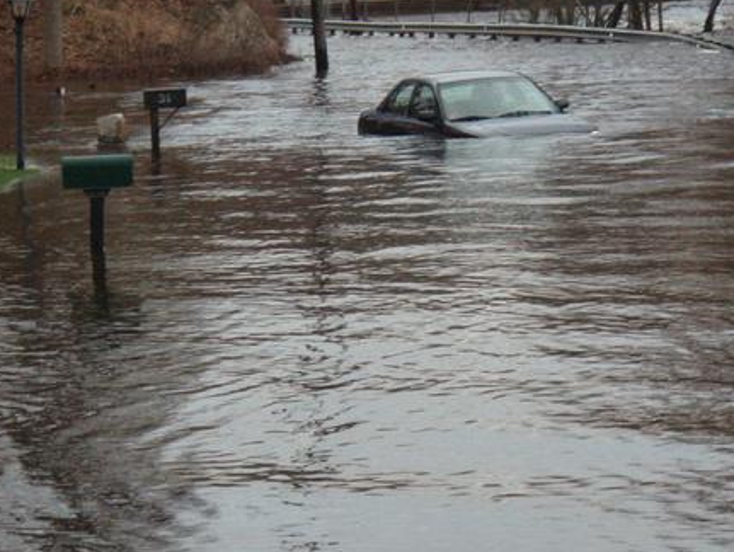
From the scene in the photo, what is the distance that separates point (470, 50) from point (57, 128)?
99.2 ft

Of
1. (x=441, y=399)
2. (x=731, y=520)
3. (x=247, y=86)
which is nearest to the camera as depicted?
(x=731, y=520)

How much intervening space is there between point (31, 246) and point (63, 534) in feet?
36.8

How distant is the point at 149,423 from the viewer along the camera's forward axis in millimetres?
11464

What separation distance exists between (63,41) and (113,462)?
169ft

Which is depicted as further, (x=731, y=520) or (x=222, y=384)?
(x=222, y=384)

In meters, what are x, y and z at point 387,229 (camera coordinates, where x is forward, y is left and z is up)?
(20.58, -0.20, 0.46)

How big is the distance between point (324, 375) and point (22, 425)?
1.99 metres

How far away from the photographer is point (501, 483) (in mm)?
9809

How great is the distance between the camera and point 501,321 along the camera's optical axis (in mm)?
14460

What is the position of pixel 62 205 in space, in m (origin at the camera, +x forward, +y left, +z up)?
(24.14, 3.47, 0.81)

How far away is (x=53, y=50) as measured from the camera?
57.9 m

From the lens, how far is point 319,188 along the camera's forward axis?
25.6 meters

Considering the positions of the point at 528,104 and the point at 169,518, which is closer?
the point at 169,518

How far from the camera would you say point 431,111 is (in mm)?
30548

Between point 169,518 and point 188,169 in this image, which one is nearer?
point 169,518

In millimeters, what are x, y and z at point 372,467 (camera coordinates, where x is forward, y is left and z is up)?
(10231, -25, -926)

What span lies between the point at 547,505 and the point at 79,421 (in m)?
3.24

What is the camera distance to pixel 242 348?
13.8 metres

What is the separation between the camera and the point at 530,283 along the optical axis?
16.2 meters

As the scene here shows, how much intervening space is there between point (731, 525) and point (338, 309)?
22.2 ft

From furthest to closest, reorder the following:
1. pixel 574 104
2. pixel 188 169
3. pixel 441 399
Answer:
pixel 574 104, pixel 188 169, pixel 441 399

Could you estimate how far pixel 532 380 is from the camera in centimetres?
1229
